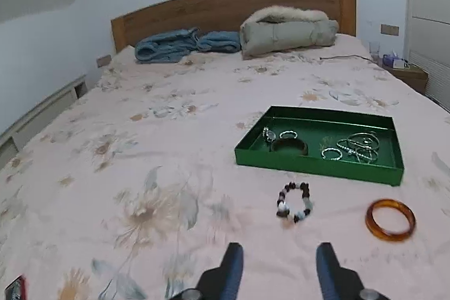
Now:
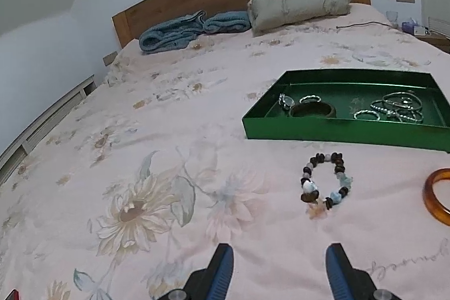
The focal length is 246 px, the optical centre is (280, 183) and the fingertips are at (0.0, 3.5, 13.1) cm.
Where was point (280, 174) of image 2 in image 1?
[262, 196]
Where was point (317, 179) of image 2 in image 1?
[288, 201]
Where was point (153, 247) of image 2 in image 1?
[165, 244]
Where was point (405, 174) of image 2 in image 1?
[354, 201]
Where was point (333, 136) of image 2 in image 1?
[303, 169]
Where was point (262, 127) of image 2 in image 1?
[249, 157]
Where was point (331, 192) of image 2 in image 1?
[298, 211]
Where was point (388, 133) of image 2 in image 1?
[345, 170]
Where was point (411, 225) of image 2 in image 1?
[353, 237]
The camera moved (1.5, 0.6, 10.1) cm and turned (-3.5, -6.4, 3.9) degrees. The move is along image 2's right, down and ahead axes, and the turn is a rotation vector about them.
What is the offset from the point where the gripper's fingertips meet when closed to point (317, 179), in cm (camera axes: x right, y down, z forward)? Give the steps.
Match in image 1: (288, 201)
Lens distortion: small
Corrected for the turn = (288, 201) rotated by (3.5, 6.4, -3.9) degrees = (316, 185)
Parallax in y = 185 - 179 = 6 px, too small to triangulate
Estimated depth ~ 26.4 cm
Right of the camera = (x - centre x) * depth / focal length = (317 - 280) * 26.4 / 246 = 4.0 cm
Down from the camera = (y - centre y) * depth / focal length = (179 - 183) * 26.4 / 246 = -0.4 cm
From the fingertips = (right, down, depth) - fingertips = (4.0, -0.4, 26.4) - (0.0, 3.5, 13.1) = (4.0, -3.9, 13.3) cm
Between the fingers? no
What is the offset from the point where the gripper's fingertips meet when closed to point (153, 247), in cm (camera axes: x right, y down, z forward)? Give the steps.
Match in image 1: (165, 244)
Lens distortion: significant, but it mostly cancels in the depth
Corrected for the turn = (165, 244) rotated by (3.5, 6.4, -3.9) degrees = (202, 232)
Parallax in x = 202 - 153 = 49 px
Pixels from centre = 202 - 280 = -78 px
Depth = (focal length * move right - pixels from centre * move ahead) / parallax = (246 * 1.5 - (-78) * 10.1) / 49 = (369 - (-787.8)) / 49 = 1156.8 / 49 = 23.6 cm
Right of the camera ~ -13.7 cm
Down from the camera ~ 7.0 cm
From the fingertips = (right, down, depth) - fingertips = (-13.7, 7.0, 23.6) - (0.0, 3.5, 13.1) = (-13.7, 3.5, 10.5) cm
Between the fingers? no
